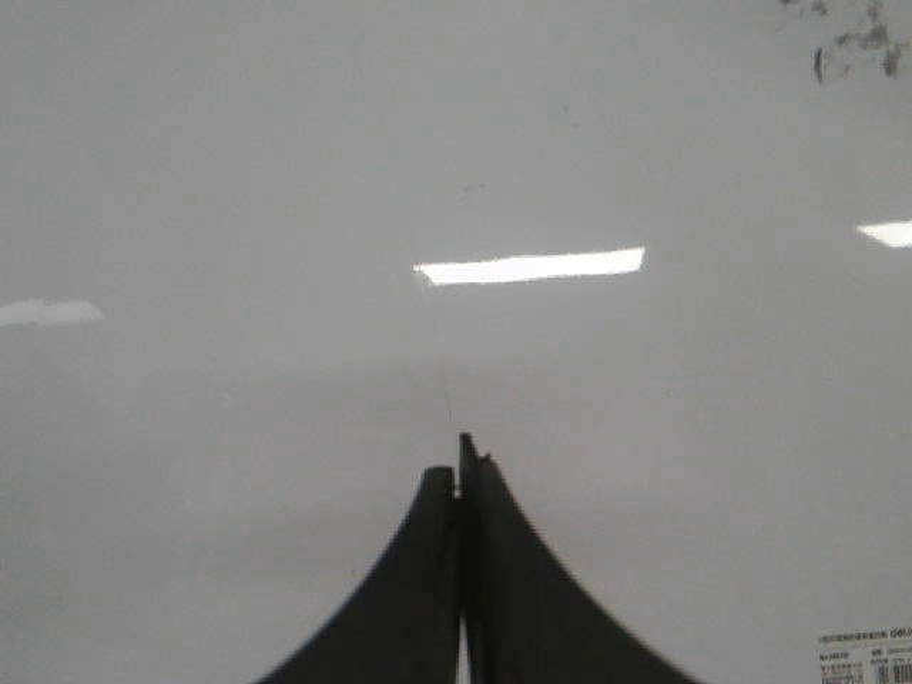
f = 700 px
Tell me whether the jaws would still fall short of the printed label at (865,654) once pushed 20 centimetres along their axis. True or false?
Answer:
false
Tell me whether the jaws would still fall short of the whiteboard at (285,171) once pushed 60 centimetres along their axis. True or false?
Answer:
false
Identify whether the printed label at (865,654) is left or right of the gripper in the image.
Answer:
right
Give the two-axis move, ignoring depth, that centers the gripper on the whiteboard at (285,171). No need to be exact. Don't use digits.
Answer:
left: eight centimetres, up: two centimetres
Give the up/down error between the gripper's forward axis and the printed label at (865,654), measured in the wrist camera view. No need to be exact. Don't use digits.
Answer:
down: eighteen centimetres
